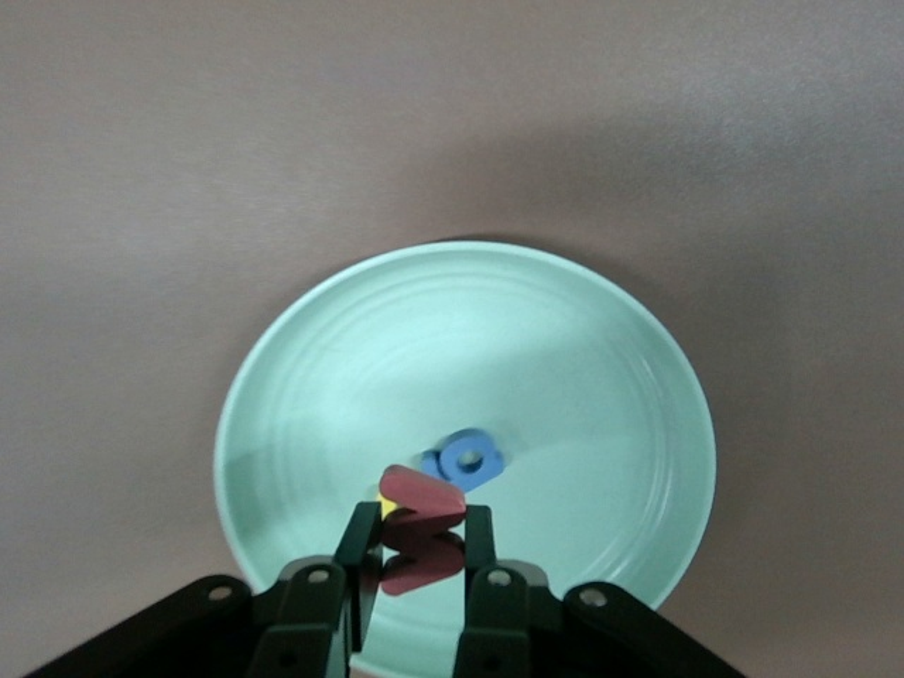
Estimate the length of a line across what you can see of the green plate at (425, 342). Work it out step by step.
Real span ≈ 18.9 cm
Edge pixels: (224, 409), (711, 430)
Span in the image = √((711 - 224)² + (430 - 409)²) = 487 px
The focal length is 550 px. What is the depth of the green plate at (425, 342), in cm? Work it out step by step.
Distance = focal length · real span / span in the image = 550 · 18.9 / 487 = 21.3 cm
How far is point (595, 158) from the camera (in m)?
0.21
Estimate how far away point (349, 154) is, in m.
0.21
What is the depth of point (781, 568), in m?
0.26
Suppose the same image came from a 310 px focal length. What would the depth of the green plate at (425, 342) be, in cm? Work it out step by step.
Distance = focal length · real span / span in the image = 310 · 18.9 / 487 = 12.0 cm
